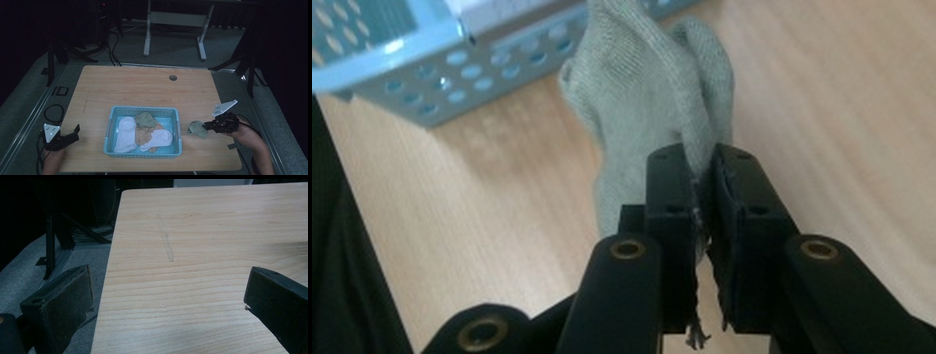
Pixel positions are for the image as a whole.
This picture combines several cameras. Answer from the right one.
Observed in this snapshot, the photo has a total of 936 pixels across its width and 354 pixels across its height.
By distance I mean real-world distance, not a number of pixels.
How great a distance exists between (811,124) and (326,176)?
28.6cm

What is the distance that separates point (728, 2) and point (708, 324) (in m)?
0.179

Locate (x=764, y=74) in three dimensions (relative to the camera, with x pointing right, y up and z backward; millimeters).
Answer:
(79, 57, -235)

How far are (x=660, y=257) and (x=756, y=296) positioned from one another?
2.2 centimetres

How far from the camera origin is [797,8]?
0.793 feet

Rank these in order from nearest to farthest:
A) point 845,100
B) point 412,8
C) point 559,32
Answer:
point 559,32
point 845,100
point 412,8

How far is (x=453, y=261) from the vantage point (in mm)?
225

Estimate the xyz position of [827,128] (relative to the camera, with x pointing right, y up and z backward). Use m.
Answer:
(0.111, 0.026, -0.226)

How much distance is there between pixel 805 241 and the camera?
7.3 centimetres

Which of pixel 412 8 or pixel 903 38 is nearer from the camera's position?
pixel 903 38

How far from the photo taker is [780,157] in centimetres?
22.4

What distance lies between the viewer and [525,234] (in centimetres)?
22.6

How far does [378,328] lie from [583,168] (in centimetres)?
16.3

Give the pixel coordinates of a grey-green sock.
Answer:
(652, 94)

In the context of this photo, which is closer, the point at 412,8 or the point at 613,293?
the point at 613,293

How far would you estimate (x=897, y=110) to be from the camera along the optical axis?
0.738 ft

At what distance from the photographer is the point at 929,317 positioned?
0.203 meters

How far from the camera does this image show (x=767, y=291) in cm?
7.9
